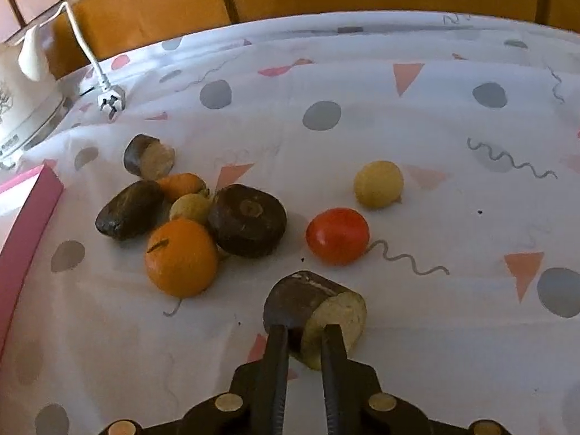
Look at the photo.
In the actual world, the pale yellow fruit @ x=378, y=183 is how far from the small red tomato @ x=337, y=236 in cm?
4.3
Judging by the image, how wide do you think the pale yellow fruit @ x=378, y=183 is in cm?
2.8
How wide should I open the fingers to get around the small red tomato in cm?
3.1
